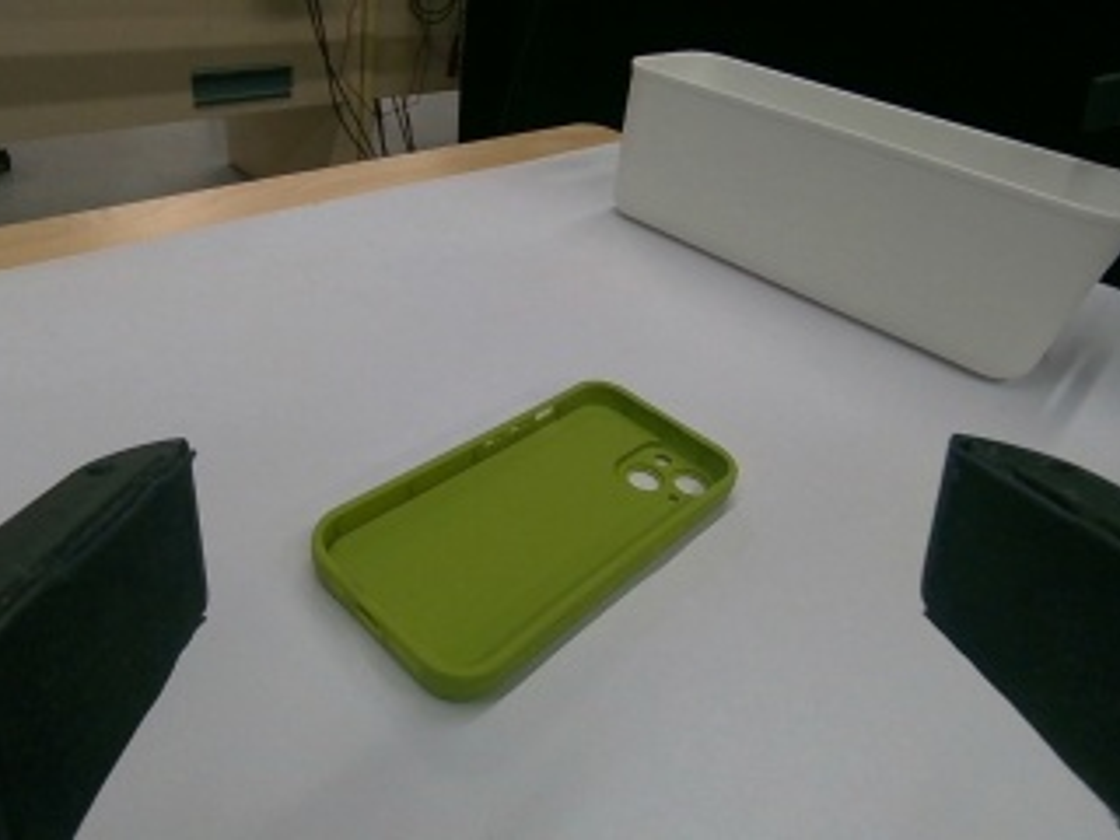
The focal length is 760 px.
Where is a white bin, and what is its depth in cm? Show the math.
Pixel: (943, 229)
Endpoints: (621, 148), (1091, 284)
Size in pixels = √((1091 - 621)² + (284 - 148)²) = 489 px
Physical size ≈ 25.6 cm
Depth = focal length × physical size / size in pixels = 760 × 25.6 / 489 = 39.8 cm
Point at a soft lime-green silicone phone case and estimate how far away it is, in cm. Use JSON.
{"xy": [484, 551], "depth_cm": 24.9}
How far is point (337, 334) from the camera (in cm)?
34.8
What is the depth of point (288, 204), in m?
0.501
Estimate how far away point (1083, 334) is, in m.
0.447
